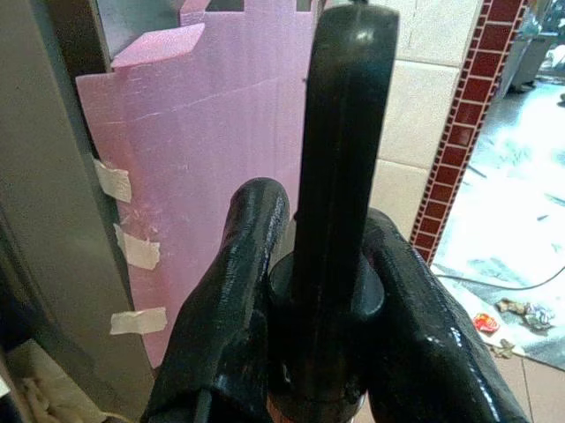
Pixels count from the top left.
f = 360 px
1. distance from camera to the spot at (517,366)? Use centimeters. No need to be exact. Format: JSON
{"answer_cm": 100}
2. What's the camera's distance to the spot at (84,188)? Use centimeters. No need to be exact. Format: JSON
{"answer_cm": 32}
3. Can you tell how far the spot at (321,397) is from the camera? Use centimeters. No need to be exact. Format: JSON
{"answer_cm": 7}
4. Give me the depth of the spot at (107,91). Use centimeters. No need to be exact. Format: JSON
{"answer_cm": 27}
